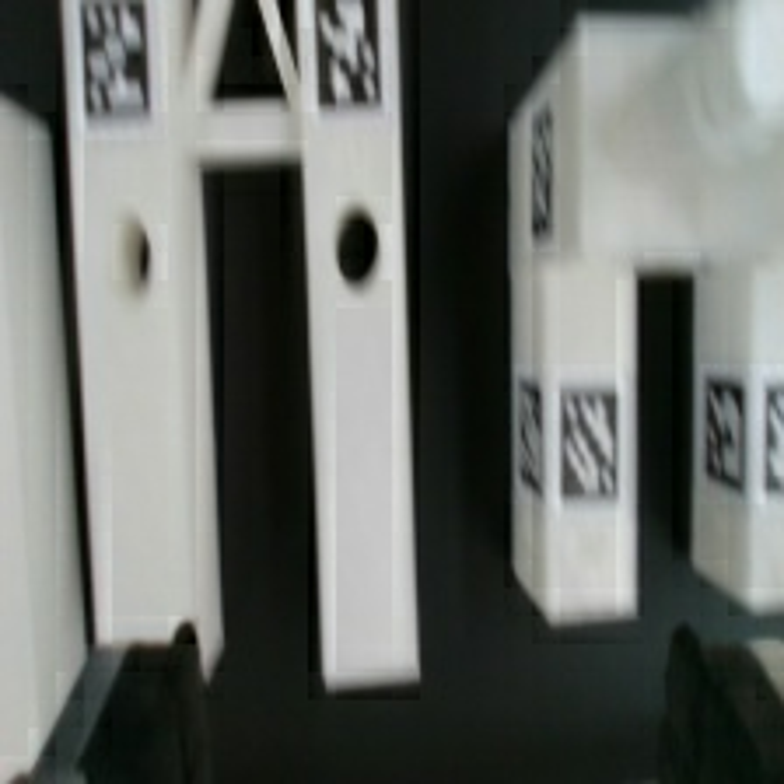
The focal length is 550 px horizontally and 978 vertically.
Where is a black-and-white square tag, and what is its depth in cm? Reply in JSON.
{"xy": [589, 418], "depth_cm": 17.3}
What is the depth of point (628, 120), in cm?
13.1
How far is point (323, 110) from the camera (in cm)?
16.8
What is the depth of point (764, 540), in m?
0.17
